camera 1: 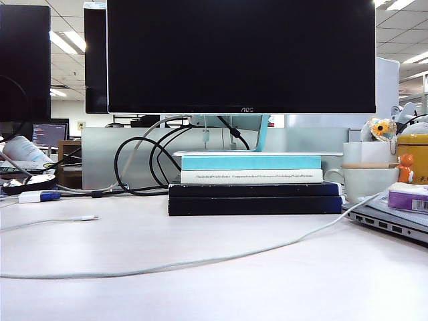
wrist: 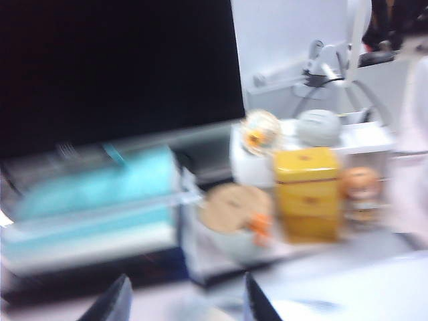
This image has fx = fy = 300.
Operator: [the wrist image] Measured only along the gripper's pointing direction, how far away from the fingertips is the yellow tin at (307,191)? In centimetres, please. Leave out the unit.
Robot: 27.2
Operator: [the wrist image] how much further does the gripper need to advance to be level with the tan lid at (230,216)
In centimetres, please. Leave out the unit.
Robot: 26.0
